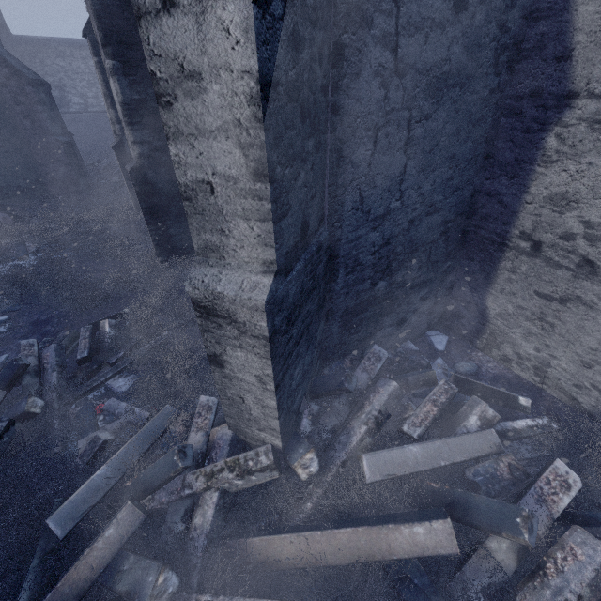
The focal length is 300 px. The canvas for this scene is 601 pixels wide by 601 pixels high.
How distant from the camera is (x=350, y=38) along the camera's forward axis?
218 cm

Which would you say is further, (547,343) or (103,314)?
(103,314)

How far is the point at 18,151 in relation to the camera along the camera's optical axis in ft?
35.4

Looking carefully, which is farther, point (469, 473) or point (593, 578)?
point (469, 473)

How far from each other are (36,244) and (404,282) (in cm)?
955

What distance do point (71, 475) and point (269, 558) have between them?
2.14 m

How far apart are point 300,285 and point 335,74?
1.59 m

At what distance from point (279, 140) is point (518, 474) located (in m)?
3.38

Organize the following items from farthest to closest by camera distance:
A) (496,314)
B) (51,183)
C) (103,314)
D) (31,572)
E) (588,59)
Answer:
(51,183)
(103,314)
(496,314)
(588,59)
(31,572)

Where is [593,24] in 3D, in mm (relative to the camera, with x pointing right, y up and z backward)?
(2586, 2429, -2648)

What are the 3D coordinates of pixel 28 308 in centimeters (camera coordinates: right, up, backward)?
(-533, -16, -589)

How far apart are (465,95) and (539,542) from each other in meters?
3.94

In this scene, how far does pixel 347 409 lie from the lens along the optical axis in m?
3.34

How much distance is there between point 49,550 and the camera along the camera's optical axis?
8.04ft

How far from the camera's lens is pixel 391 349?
4.48 m

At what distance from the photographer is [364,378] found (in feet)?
11.7

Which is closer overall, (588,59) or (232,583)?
(232,583)

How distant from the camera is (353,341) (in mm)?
3998

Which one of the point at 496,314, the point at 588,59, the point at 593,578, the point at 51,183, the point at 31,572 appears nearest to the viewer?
the point at 593,578

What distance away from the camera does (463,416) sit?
3.27m

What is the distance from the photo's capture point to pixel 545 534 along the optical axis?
2.31m

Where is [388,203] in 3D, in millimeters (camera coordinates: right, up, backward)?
(923, 1022, -3160)

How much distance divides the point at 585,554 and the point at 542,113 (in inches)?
154
